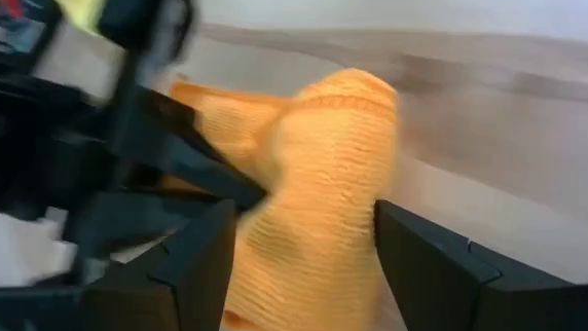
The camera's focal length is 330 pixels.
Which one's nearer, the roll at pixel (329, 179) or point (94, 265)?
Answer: The roll at pixel (329, 179)
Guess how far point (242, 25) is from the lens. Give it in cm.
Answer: 22.8cm
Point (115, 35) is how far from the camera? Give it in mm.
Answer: 135mm
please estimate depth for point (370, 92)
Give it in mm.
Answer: 115mm
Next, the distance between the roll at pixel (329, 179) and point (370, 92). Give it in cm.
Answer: 3.4cm
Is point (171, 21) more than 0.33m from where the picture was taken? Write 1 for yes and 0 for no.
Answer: 0
